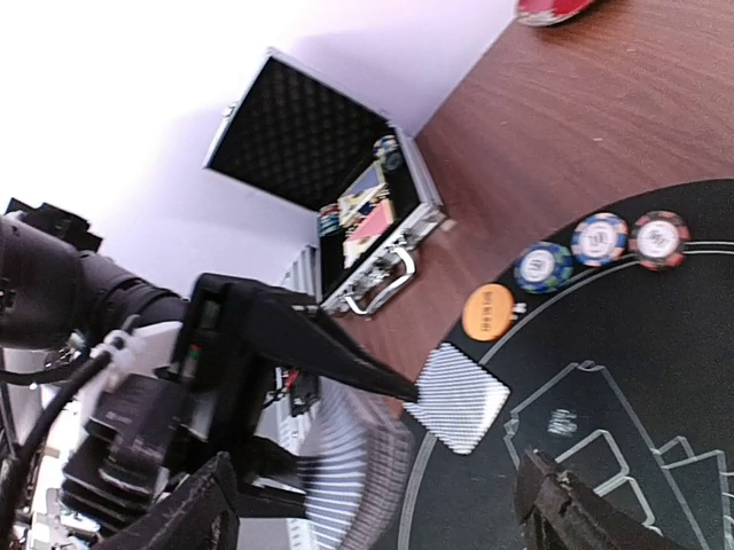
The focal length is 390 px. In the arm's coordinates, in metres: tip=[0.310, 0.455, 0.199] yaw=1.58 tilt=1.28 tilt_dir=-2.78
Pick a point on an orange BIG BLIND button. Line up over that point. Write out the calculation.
Orange BIG BLIND button: pixel (487, 309)
Where the gripper would land: (607, 486)
Gap right in the image ≈ -0.057 m
Gap up in the image ≈ 0.160 m
Image right, in the arm's axes = (cos(yaw), sin(yaw)) = (cos(1.58), sin(1.58)) = (-0.009, 1.000)
Image up, in the arm's axes = (-sin(yaw), cos(yaw)) = (-1.000, -0.009)
Move = gap right × image right + gap up × image up = -0.057 × (-0.009, 1.000) + 0.160 × (-1.000, -0.009) = (-0.159, -0.058) m
New position = tip + move = (0.310, 0.455) + (-0.159, -0.058) = (0.151, 0.397) m
Distance to move = √((-0.159)² + (-0.058)²) = 0.169 m
Already lined up (within 0.02 m)? 0.169 ≥ 0.02, so no
